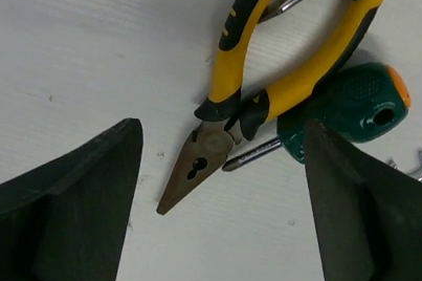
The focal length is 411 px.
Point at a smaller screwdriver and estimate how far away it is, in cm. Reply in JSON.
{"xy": [350, 106], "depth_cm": 17.6}
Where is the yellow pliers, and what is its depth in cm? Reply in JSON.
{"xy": [228, 68], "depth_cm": 18.0}
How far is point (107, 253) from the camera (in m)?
0.111
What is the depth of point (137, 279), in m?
0.263
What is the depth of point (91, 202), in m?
0.100
